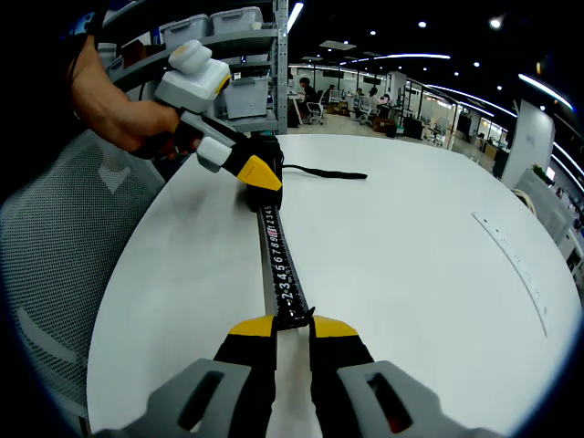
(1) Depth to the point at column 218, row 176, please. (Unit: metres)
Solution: Depth: 0.333m.
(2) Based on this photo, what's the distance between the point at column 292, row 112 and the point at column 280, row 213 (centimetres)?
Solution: Roughly 429.8cm.
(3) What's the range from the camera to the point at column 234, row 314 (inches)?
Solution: Around 5.6in.
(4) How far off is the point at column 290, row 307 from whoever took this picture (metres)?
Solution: The depth is 0.123m.
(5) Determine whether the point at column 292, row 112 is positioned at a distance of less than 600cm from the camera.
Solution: yep
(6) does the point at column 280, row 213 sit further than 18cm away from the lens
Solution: yep
